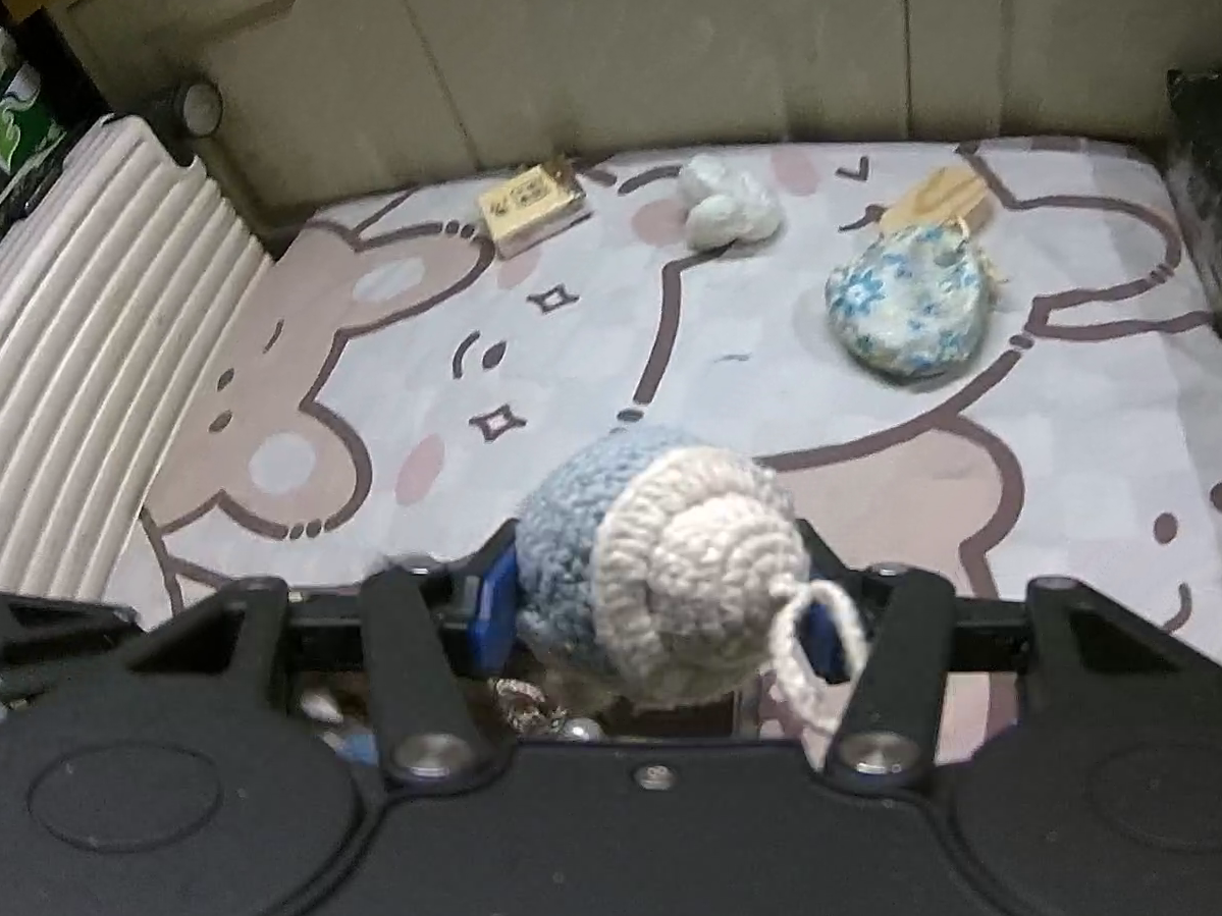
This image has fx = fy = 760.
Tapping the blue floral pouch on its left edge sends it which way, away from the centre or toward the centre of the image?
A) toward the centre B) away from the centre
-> B
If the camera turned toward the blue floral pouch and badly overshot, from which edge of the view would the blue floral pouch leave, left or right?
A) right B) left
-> B
